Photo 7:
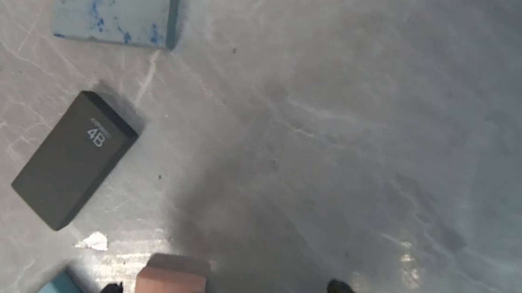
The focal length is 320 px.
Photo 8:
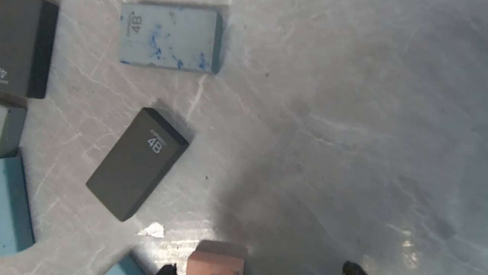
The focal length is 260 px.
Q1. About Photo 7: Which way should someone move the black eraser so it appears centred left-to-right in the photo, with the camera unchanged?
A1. right

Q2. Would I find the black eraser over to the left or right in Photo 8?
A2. left

